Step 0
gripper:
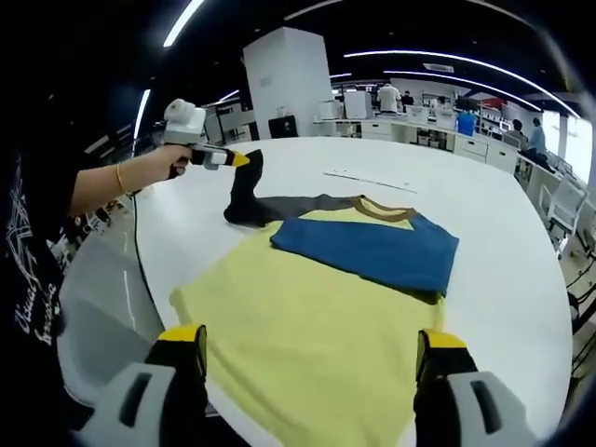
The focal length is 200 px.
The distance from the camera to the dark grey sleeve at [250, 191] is forty-one centimetres.
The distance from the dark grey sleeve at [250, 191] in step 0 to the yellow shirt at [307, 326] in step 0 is thirty-one centimetres.
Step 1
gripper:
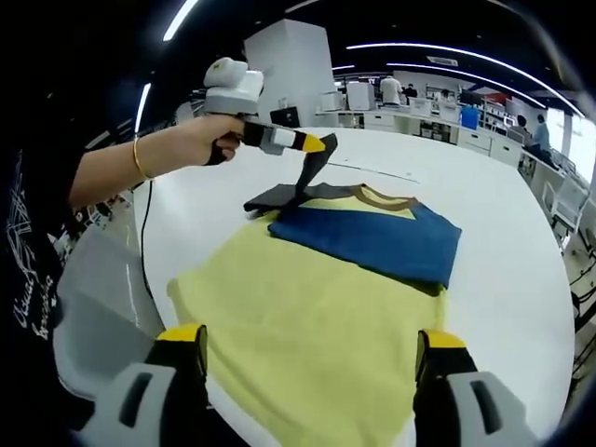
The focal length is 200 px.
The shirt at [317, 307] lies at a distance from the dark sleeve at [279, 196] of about twenty-eight centimetres.
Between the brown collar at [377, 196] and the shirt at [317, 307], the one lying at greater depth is the brown collar.
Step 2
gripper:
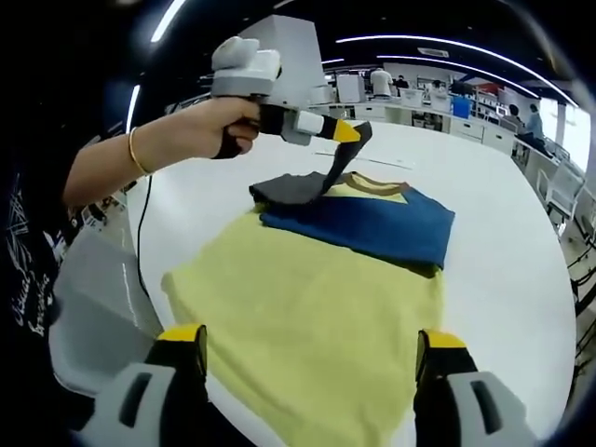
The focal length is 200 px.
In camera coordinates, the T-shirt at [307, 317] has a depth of twenty centimetres.
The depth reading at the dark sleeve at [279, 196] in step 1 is forty-three centimetres.
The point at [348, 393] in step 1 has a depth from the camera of fourteen centimetres.
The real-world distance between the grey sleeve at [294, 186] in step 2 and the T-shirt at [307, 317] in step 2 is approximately twenty-eight centimetres.
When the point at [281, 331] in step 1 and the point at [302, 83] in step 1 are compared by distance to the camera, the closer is the point at [281, 331] in step 1.
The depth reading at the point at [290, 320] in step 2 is twenty centimetres.
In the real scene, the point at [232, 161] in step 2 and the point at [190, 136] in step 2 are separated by sixty-two centimetres, point to point.
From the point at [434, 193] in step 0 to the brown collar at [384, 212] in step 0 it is eighteen centimetres.
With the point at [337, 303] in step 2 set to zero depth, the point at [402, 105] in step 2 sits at one hundred forty-eight centimetres.
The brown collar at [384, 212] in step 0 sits thirty-seven centimetres from the camera.
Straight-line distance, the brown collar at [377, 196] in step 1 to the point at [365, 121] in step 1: two hundred twenty-three centimetres.
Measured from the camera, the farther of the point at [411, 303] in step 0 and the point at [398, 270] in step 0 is the point at [398, 270] in step 0.
